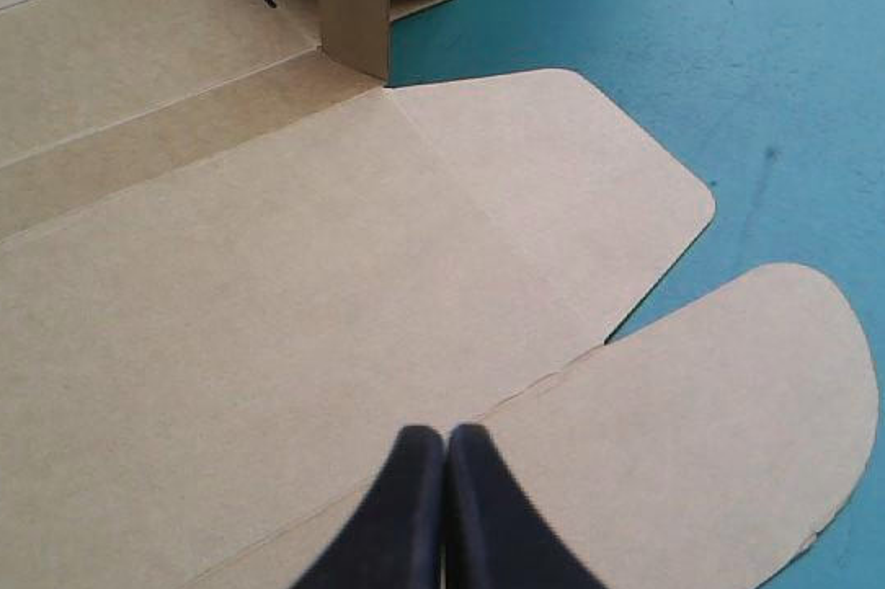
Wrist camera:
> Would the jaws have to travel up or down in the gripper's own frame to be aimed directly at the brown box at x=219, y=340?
down
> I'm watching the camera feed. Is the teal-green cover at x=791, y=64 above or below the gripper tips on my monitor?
above
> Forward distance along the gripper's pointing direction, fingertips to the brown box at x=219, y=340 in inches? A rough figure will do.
8
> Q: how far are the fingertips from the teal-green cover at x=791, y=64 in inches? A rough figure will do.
16
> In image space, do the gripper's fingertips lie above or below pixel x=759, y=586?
above
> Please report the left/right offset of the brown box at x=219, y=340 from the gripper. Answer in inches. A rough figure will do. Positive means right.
-4
